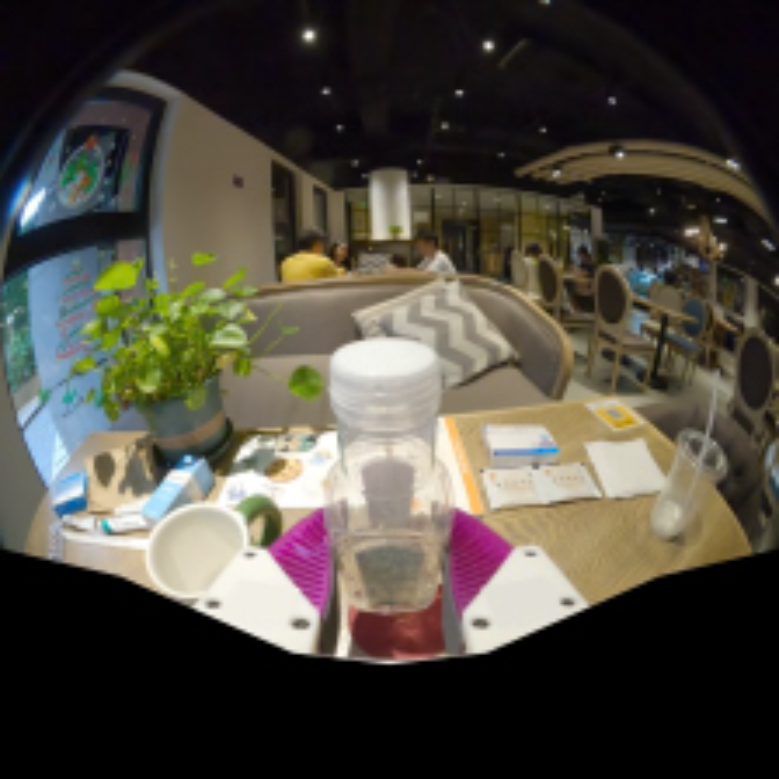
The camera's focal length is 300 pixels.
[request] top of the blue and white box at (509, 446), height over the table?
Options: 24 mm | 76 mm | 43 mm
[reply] 24 mm
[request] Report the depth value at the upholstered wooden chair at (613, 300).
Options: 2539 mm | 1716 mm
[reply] 1716 mm
